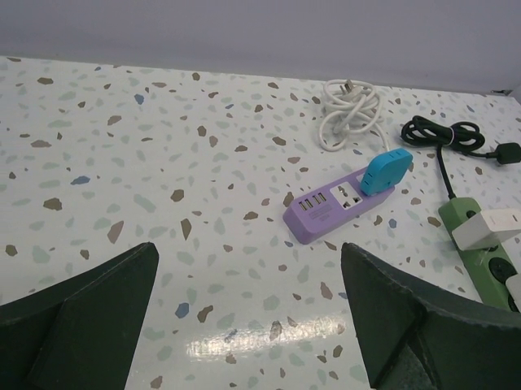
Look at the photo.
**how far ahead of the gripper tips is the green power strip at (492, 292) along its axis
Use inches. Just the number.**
3.4

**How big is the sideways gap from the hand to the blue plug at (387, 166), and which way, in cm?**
right: 15.3

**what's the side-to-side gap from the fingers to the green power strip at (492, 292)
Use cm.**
right: 28.6

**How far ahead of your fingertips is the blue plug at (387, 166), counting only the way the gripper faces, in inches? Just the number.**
7.6

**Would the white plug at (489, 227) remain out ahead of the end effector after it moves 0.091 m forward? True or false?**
true

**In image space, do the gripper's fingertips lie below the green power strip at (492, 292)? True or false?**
false

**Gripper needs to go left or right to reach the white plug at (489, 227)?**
right

